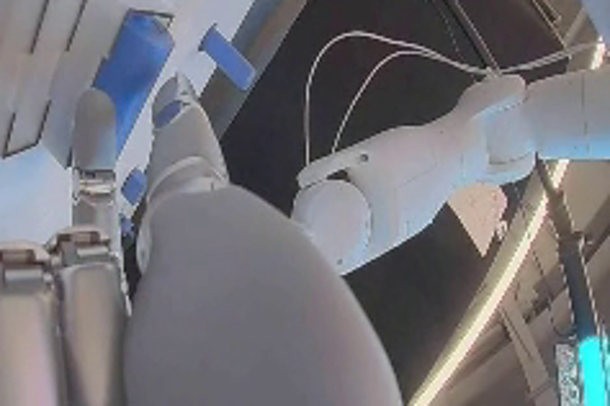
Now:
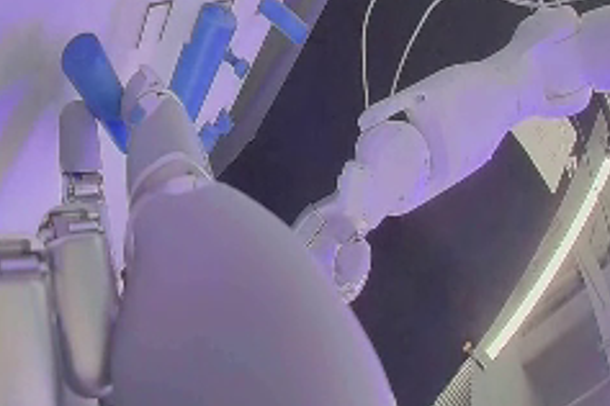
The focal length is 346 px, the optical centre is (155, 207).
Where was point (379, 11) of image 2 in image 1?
[325, 67]
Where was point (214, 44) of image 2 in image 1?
[143, 67]
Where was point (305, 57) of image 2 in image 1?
[246, 110]
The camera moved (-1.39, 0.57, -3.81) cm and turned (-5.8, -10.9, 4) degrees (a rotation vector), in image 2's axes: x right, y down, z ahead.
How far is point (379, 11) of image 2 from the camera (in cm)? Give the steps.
Match in image 1: (325, 67)
Lens distortion: too large to triangulate
Depth by eye ~ 61.1 cm
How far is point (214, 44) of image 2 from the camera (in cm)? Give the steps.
Match in image 1: (143, 67)
Lens distortion: too large to triangulate
Depth by eye ~ 16.8 cm
